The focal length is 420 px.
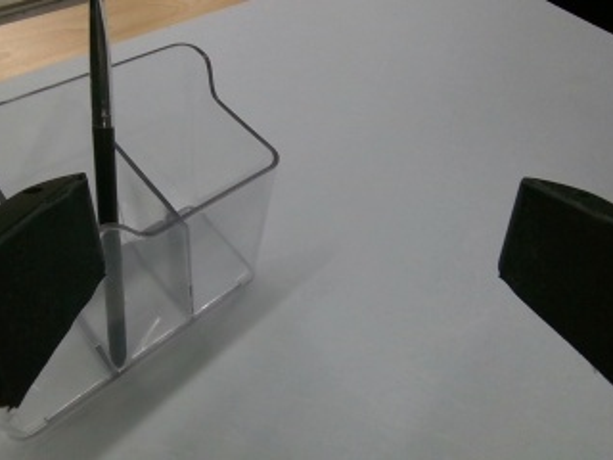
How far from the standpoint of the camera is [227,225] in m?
0.153

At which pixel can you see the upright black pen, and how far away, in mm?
[102,183], 146 mm

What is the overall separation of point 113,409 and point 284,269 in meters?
0.105

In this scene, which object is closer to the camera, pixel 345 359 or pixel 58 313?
pixel 58 313

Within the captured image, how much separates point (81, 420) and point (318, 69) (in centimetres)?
29.4

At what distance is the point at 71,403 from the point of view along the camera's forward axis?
0.167 m

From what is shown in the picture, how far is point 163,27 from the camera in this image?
339 millimetres

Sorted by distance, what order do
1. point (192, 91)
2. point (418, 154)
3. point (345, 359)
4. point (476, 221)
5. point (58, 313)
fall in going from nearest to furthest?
point (58, 313), point (192, 91), point (345, 359), point (476, 221), point (418, 154)

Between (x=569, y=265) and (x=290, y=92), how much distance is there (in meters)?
0.271

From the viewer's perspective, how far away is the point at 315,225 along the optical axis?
0.248 metres

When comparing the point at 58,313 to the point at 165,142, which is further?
the point at 165,142

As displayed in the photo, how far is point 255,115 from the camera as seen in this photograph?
11.61 inches

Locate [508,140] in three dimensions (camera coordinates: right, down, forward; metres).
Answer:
(0.155, -0.069, 0.331)

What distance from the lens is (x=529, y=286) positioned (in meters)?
0.087

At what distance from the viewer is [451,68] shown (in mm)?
379

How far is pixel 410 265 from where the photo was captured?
0.244 meters

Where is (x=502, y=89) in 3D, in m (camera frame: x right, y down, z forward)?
(0.171, -0.123, 0.374)

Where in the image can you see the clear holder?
[188,219]

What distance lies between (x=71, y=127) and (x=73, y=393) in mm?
108
